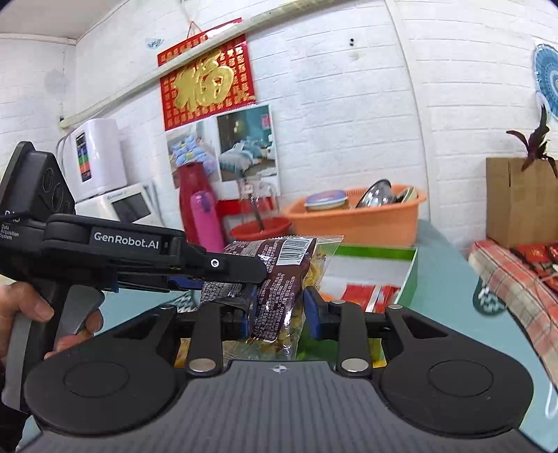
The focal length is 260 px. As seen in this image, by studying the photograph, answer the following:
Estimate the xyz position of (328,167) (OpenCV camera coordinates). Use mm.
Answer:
(139, -172, 740)

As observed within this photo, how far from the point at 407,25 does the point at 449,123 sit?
0.330 meters

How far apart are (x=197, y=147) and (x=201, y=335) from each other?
831 mm

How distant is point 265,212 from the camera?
0.777 meters

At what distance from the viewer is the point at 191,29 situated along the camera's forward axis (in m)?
0.692

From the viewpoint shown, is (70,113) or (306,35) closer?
(306,35)

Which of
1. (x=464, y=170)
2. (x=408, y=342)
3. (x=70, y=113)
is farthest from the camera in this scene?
(x=70, y=113)

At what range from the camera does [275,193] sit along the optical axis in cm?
75.6

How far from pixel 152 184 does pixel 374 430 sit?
1.036 m

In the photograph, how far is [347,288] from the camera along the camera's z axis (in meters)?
0.387

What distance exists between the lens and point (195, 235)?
2.467ft

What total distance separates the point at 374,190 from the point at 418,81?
41.2 centimetres

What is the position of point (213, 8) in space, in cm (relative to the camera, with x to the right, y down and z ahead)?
(-23.6, -76.6, 65.3)

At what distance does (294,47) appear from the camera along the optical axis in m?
0.653

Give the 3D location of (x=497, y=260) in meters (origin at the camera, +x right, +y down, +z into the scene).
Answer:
(0.554, 0.090, 0.487)

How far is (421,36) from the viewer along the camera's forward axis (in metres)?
0.537

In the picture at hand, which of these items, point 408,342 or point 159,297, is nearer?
point 408,342

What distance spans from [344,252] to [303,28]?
0.678 metres

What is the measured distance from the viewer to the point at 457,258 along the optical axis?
0.431 meters

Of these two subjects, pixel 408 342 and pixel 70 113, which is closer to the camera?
pixel 408 342

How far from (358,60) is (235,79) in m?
0.381

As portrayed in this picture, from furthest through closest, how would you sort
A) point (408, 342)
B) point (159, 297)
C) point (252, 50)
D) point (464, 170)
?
point (252, 50)
point (464, 170)
point (159, 297)
point (408, 342)

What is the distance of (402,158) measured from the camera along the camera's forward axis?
674 mm
